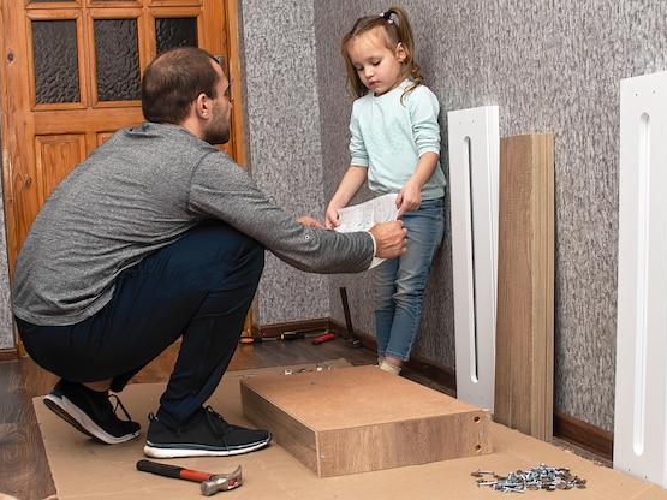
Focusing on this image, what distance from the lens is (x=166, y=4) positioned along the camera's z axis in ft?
13.1

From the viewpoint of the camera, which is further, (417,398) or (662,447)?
(417,398)

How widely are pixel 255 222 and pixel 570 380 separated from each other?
80 centimetres

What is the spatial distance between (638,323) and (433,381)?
1173 millimetres

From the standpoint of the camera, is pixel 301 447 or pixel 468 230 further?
pixel 468 230

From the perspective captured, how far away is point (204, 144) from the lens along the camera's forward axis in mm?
2249

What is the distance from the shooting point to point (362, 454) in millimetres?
2074

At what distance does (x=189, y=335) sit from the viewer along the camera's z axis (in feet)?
7.42

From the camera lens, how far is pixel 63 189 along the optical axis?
227cm

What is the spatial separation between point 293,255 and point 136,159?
40cm

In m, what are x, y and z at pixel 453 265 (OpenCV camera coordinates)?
(0.33, 0.04, 2.78)

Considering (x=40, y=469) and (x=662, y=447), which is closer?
(x=662, y=447)

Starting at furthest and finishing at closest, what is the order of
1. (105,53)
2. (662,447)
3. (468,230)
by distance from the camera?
(105,53) > (468,230) > (662,447)

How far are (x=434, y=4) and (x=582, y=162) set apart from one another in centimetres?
94

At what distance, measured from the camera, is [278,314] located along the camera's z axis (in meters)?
4.14

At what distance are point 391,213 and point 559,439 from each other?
0.68m

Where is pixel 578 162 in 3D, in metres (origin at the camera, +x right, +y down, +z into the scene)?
(0.54, -0.19, 2.25)

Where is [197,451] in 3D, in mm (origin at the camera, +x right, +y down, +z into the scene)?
(-300, 445, 2276)

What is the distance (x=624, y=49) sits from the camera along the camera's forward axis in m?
2.05

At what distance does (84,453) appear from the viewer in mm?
2360

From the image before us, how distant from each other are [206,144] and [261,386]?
2.13ft

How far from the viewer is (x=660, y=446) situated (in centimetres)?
190

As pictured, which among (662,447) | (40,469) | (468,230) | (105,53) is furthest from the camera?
(105,53)
